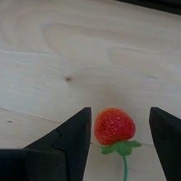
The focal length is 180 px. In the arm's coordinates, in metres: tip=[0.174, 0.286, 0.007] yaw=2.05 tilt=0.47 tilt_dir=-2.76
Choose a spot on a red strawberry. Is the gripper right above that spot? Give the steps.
Red strawberry: at (114, 127)
Where the gripper would land: (116, 115)
Offset right in the picture ≈ -0.001 m
Offset up in the picture ≈ -0.007 m
Picture right, in the arm's axes = (cos(yaw), sin(yaw)) = (cos(2.05), sin(2.05)) = (-0.461, 0.887)
Picture up, in the arm's axes = (-sin(yaw), cos(yaw)) = (-0.887, -0.461)
Move = offset right * picture right + offset up * picture up = -0.001 * (-0.461, 0.887) + (-0.007) * (-0.887, -0.461) = (0.007, 0.002) m
Target = tip + move = (0.174, 0.286) + (0.007, 0.002) = (0.181, 0.288) m
Length of the move = sqrt(0.007^2 + 0.002^2) = 0.007 m
Lined up (within 0.02 m)? 0.007 < 0.02, so yes
